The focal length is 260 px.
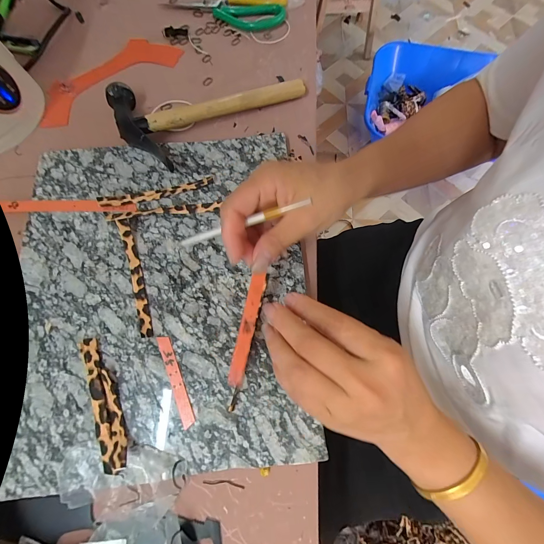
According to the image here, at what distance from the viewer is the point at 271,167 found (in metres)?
0.195

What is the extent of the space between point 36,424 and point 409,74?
1535mm

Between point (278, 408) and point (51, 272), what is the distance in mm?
274

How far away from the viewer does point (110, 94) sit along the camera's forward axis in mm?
331

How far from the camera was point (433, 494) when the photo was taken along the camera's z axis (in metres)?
0.175

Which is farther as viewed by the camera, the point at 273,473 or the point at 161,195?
the point at 161,195

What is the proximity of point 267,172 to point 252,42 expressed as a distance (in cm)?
33.3

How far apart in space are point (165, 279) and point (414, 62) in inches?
53.82

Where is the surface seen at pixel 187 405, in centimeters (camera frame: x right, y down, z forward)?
(-7.8, 12.4, 24.3)

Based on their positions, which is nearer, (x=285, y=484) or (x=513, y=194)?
(x=513, y=194)

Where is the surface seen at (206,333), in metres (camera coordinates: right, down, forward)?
(-0.065, 0.061, 0.262)

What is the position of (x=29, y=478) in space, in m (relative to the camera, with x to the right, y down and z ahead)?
(-0.209, 0.178, 0.227)

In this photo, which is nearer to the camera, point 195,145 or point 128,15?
point 195,145

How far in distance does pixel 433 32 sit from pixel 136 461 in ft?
6.379

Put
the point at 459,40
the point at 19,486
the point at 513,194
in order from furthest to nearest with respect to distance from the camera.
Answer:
the point at 459,40 → the point at 19,486 → the point at 513,194

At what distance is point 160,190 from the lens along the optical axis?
305mm

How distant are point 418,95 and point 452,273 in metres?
1.246

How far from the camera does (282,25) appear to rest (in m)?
0.392

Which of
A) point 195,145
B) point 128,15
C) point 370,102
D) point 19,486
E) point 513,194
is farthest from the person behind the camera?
point 370,102

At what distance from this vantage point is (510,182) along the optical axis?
0.504 feet

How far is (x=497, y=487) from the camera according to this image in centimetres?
17.1

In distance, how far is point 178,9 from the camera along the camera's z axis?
0.416m

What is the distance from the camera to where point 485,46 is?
1.260 m
